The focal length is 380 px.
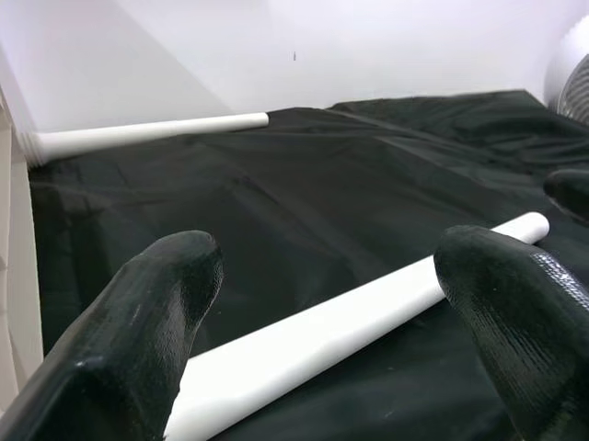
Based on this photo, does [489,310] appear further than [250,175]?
No

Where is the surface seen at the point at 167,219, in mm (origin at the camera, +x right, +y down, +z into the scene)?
(-120, 0, 351)

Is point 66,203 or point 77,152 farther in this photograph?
point 77,152

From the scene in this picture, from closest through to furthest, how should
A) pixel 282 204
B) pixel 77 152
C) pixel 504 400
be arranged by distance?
pixel 504 400 < pixel 282 204 < pixel 77 152

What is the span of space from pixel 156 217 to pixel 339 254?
0.180 m

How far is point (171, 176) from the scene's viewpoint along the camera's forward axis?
1.440 ft

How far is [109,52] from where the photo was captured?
0.556 m

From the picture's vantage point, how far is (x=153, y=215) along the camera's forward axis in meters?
0.360

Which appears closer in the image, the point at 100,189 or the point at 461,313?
the point at 461,313

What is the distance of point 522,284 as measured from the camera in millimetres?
68

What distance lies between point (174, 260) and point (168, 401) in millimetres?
27

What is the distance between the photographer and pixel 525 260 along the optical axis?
0.070m

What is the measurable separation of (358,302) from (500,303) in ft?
0.484

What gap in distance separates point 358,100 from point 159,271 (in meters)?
0.821

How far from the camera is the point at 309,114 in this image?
0.722 m

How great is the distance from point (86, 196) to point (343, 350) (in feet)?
1.114

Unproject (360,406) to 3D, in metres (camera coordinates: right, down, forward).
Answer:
(0.030, 0.088, 0.175)

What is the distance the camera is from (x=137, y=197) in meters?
0.397

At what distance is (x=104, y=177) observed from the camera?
0.447 m

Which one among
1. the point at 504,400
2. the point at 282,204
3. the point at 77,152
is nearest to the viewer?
the point at 504,400

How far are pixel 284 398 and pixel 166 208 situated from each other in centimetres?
24.8

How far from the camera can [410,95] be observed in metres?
0.891

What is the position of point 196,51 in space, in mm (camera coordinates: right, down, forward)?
(-166, -279, 622)
